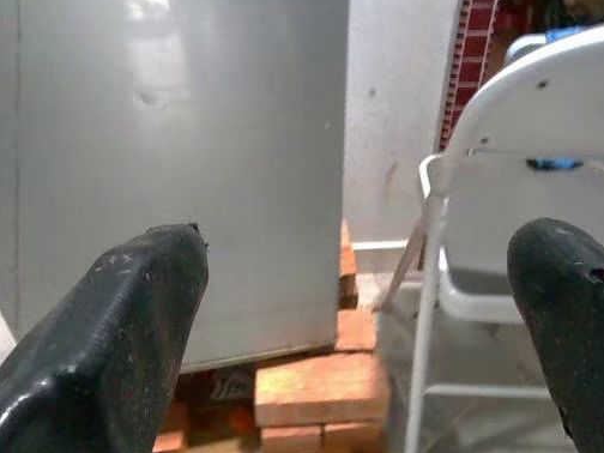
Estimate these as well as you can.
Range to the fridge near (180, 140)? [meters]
0.531
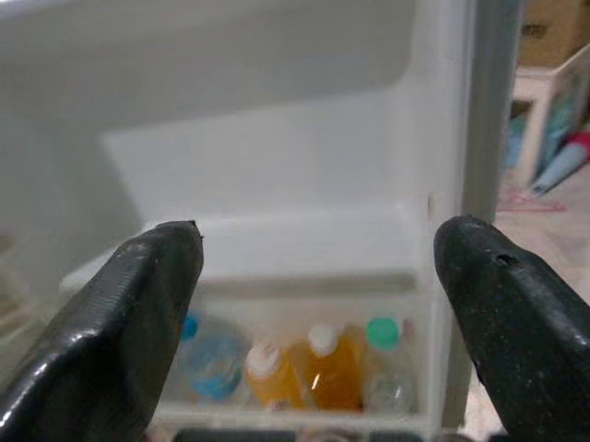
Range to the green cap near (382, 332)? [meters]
0.359
